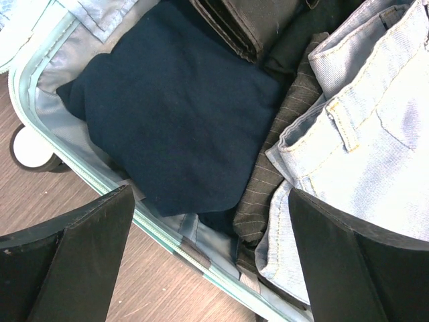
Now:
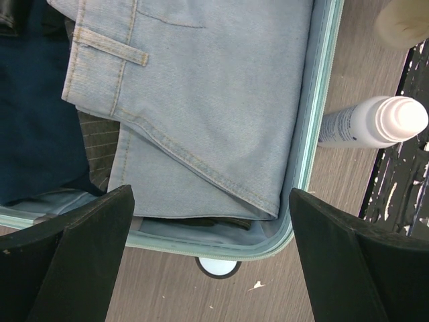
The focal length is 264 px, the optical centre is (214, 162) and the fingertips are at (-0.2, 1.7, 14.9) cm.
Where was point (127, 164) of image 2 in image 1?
[280, 227]
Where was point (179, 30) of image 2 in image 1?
[388, 138]
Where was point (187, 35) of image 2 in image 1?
[391, 146]
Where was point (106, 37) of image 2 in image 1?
[349, 120]
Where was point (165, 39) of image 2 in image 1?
[372, 138]
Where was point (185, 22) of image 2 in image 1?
[396, 134]
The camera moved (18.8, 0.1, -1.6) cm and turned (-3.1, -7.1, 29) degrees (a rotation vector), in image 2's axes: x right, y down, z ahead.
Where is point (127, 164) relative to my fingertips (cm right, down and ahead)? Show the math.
Same point in image 1: (280, 227)
Lens distortion: small
Corrected for the turn = (280, 227) rotated by (3.1, 7.1, -29) degrees = (335, 165)
Disparity in x = 335 - 127 = 208 px
Pixels from centre = 335 - 214 = 121 px
Depth = (focal length * move right - pixels from centre * move ahead) / disparity = (264 * 18.8 - 121 * (-1.6)) / 208 = (4963.2 - (-193.6)) / 208 = 5156.8 / 208 = 24.8 cm
Right of the camera = (x - centre x) * depth / focal length = (127 - 214) * 24.8 / 264 = -8.2 cm
Down from the camera = (y - centre y) * depth / focal length = (164 - 162) * 24.8 / 264 = 0.2 cm
Offset = (right, down, depth) - fingertips = (-8.2, 0.2, 24.8) - (-0.2, 1.7, 14.9) = (-8.0, -1.5, 9.9) cm
If I closed now, would that point be between the fingertips? no
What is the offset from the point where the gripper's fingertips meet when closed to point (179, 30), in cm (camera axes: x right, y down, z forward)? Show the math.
Same point in image 1: (388, 138)
Lens distortion: small
Corrected for the turn = (388, 138) rotated by (3.1, 7.1, -29) degrees = (399, 22)
Disparity in x = 399 - 179 = 220 px
Pixels from centre = 399 - 214 = 185 px
Depth = (focal length * move right - pixels from centre * move ahead) / disparity = (264 * 18.8 - 185 * (-1.6)) / 220 = (4963.2 - (-296)) / 220 = 5259.2 / 220 = 23.9 cm
Right of the camera ~ -3.2 cm
Down from the camera ~ -12.1 cm
Offset = (right, down, depth) - fingertips = (-3.2, -12.1, 23.9) - (-0.2, 1.7, 14.9) = (-3.0, -13.8, 9.0) cm
If I closed now, would that point be between the fingertips? no
